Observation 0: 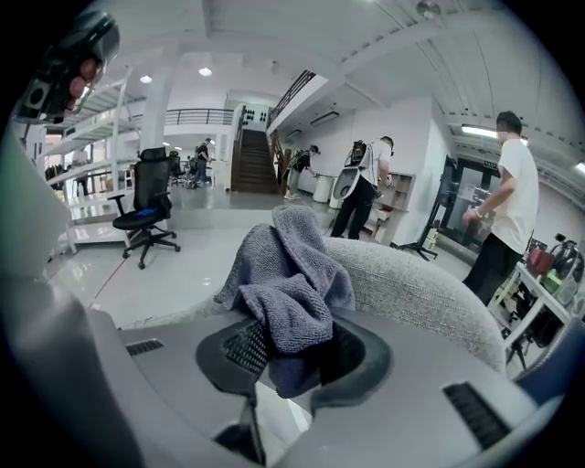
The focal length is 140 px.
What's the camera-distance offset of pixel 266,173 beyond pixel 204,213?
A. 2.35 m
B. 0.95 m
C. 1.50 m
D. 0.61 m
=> A
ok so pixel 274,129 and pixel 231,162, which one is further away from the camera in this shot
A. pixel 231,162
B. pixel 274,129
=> B
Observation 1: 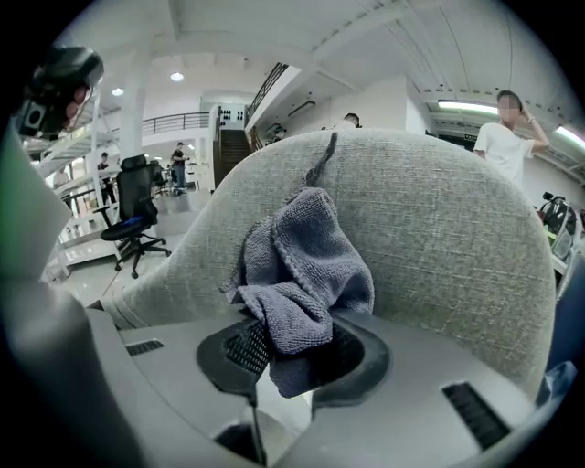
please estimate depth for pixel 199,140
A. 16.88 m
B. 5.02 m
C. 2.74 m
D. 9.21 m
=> B
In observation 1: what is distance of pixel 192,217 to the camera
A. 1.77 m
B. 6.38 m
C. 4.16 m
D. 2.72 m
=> A
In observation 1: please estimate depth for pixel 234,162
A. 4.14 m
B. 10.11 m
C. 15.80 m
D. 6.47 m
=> A
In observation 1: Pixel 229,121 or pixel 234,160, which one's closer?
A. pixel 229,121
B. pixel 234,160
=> B
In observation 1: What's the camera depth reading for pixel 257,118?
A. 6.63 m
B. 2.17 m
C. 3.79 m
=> C
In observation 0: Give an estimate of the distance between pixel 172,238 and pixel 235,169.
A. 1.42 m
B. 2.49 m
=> B
